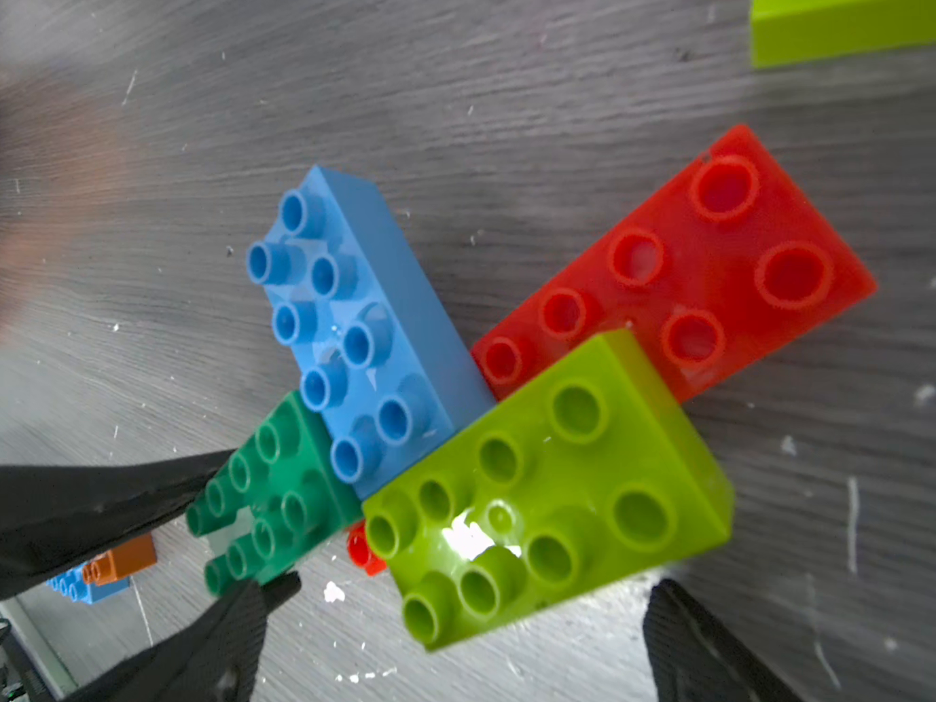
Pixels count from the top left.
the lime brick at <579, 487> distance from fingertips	4.1 cm
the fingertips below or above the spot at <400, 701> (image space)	above
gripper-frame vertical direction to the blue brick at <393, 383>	up
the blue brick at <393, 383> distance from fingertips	4.5 cm
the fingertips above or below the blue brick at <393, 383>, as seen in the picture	below
